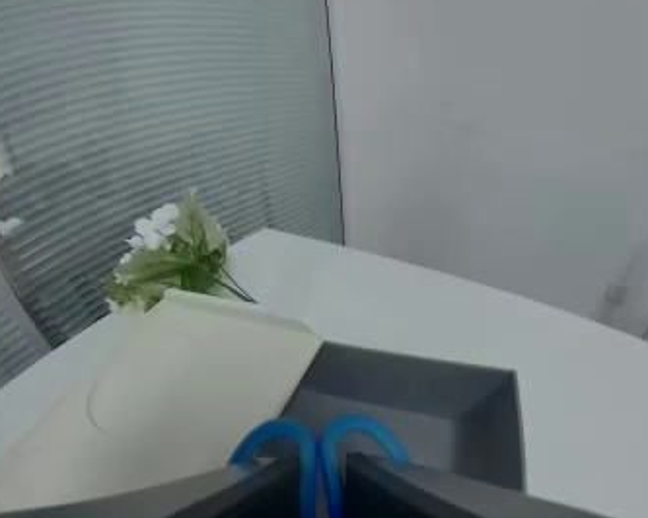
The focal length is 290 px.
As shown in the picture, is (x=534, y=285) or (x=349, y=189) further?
(x=349, y=189)

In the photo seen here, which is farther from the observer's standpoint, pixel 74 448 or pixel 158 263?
pixel 158 263

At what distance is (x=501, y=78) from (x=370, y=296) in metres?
0.97

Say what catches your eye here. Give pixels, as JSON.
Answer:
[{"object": "dark grey open container", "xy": [417, 402]}]

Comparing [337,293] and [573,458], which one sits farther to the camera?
[337,293]

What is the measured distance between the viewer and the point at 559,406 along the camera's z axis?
17.0 cm

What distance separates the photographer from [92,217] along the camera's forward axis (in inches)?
20.73

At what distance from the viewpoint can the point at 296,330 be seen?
16.7 cm

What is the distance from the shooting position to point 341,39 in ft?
3.24

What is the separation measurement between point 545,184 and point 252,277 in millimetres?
1009

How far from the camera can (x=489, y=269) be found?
1102 mm

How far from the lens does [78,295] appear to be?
523mm

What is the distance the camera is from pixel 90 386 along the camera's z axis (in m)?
0.14

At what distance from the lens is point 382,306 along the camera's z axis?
0.30 metres

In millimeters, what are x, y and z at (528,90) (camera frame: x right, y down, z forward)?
(635, -556, 793)

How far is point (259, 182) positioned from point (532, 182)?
89.6cm

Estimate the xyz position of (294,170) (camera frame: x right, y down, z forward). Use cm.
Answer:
(-10.0, -31.1, 102.9)

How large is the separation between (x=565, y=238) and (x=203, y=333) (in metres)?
1.18
